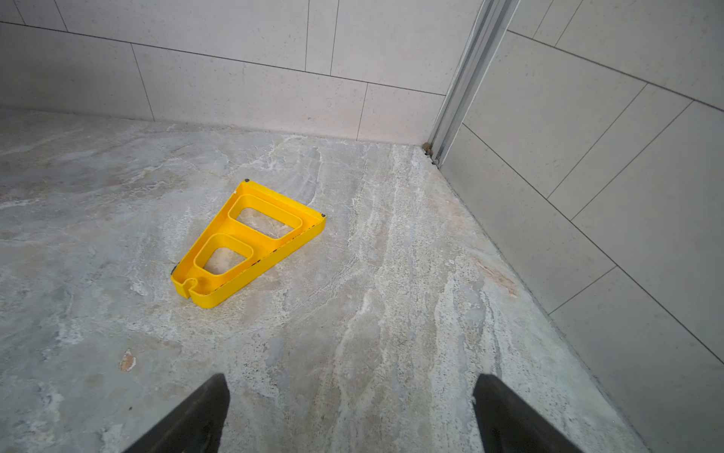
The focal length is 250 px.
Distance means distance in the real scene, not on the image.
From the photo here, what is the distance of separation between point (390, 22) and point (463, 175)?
0.793ft

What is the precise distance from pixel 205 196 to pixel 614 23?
423 mm

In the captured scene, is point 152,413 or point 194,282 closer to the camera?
point 152,413

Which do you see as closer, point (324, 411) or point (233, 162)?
point (324, 411)

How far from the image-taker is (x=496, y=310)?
244mm

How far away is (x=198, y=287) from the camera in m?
0.189

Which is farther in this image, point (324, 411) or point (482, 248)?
point (482, 248)

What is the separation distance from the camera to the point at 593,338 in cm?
25.3

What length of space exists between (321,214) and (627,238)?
0.280 m

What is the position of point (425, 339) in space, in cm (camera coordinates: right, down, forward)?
(6.0, 7.9, 20.9)

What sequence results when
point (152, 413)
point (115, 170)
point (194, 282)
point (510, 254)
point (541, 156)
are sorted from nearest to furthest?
1. point (152, 413)
2. point (194, 282)
3. point (115, 170)
4. point (541, 156)
5. point (510, 254)

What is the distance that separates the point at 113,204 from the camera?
0.241 meters

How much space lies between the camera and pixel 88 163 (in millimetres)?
271

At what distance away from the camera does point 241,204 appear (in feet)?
0.860

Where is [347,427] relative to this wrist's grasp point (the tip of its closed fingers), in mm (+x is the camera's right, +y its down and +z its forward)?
(-4, 60, 64)

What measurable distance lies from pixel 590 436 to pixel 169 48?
0.571m

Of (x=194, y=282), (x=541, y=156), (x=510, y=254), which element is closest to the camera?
(x=194, y=282)

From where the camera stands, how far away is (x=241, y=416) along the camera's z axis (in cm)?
15.2

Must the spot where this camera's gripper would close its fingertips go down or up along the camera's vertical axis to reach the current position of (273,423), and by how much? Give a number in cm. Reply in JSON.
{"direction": "down", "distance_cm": 5.4}

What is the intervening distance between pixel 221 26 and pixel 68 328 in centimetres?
34.9

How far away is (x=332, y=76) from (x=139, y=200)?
0.990 ft

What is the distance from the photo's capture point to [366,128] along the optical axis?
456mm

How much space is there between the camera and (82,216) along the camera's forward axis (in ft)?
0.740

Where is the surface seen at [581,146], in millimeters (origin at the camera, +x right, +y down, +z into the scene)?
(236, -87, 260)

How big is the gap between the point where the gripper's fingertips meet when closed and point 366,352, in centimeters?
10.3

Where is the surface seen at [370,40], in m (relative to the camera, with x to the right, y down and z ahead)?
(0.027, -0.267, 0.370)

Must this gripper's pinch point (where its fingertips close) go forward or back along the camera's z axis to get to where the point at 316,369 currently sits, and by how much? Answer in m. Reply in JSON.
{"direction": "forward", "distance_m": 0.083}
